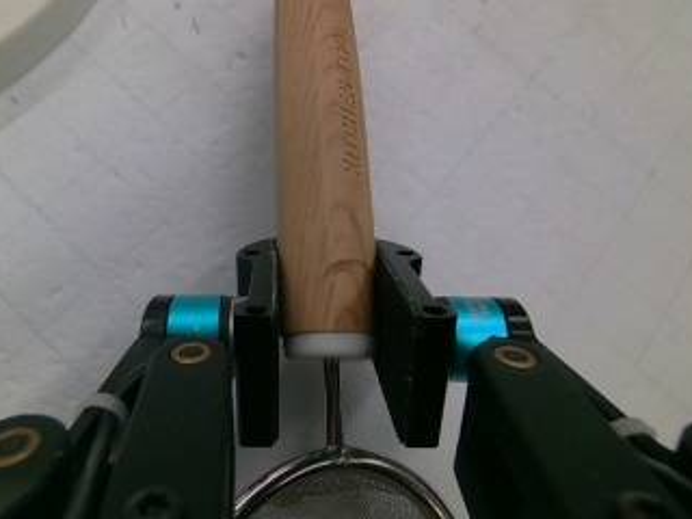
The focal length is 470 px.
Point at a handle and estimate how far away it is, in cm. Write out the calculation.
Position in the image: (325, 182)
Edges: (278, 180), (369, 176)
Span in pixels = sqrt((369 - 278)^2 + (180 - 176)^2) = 91 px
True span ≈ 1.7 cm
Distance = focal length * true span / span in pixels = 470 * 1.7 / 91 = 8.8 cm
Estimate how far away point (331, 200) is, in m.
0.084
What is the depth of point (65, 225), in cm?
11.6
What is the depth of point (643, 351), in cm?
13.0
